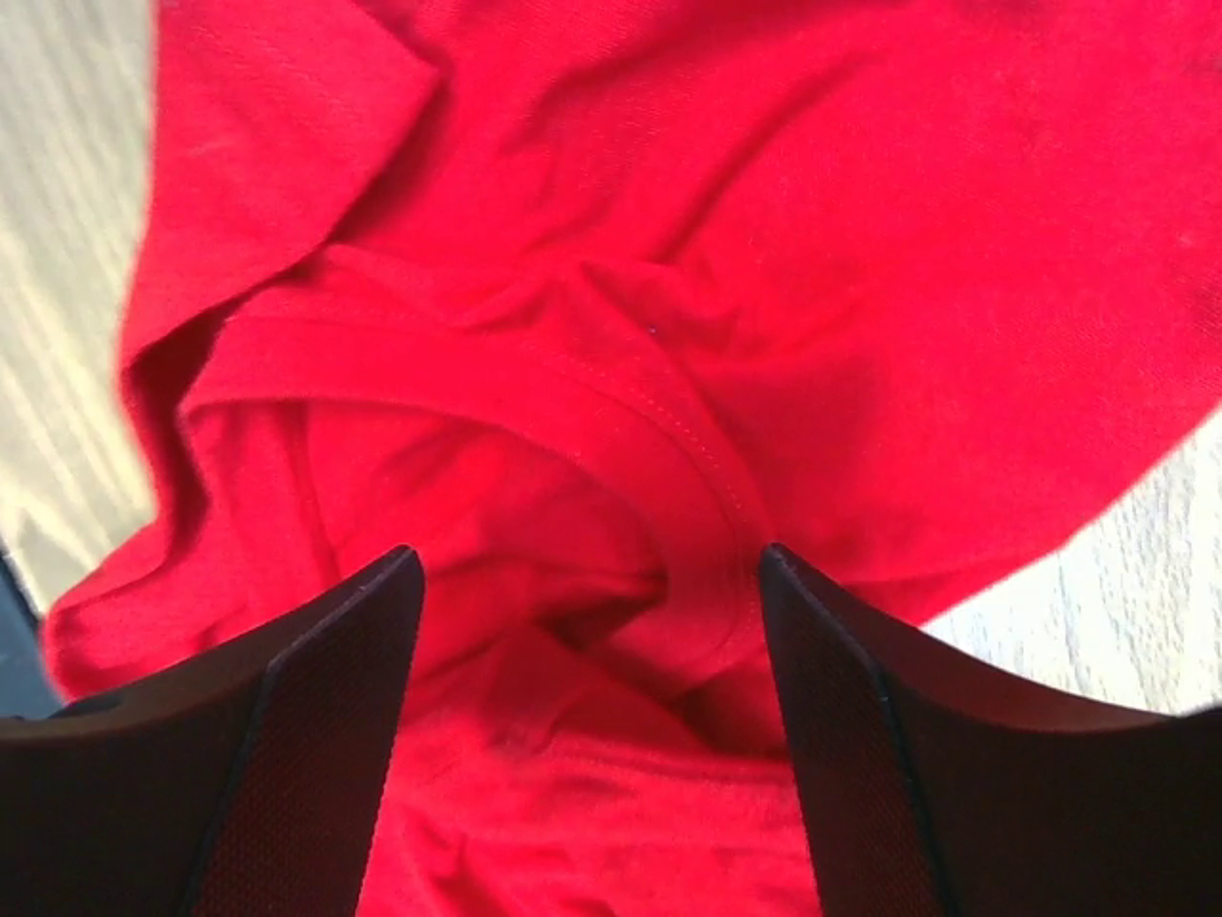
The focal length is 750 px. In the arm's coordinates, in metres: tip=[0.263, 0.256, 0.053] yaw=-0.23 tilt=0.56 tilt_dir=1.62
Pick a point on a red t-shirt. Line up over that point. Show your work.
Red t-shirt: pixel (583, 300)
Going straight down, the gripper lands at: (602, 525)
Gap right in the image ~ -0.002 m
Gap up in the image ~ 0.050 m
Image right, in the arm's axes = (cos(yaw), sin(yaw)) = (cos(-0.23), sin(-0.23)) = (0.974, -0.228)
Image up, in the arm's axes = (-sin(yaw), cos(yaw)) = (0.228, 0.974)
Move = gap right * image right + gap up * image up = -0.002 * (0.974, -0.228) + 0.050 * (0.228, 0.974) = (0.009, 0.049) m
Target = tip + move = (0.263, 0.256) + (0.009, 0.049) = (0.272, 0.305) m
Length of the move = sqrt(0.009**2 + 0.049**2) = 0.050 m
Already lined up (within 0.02 m)? 0.050 >= 0.02, so no
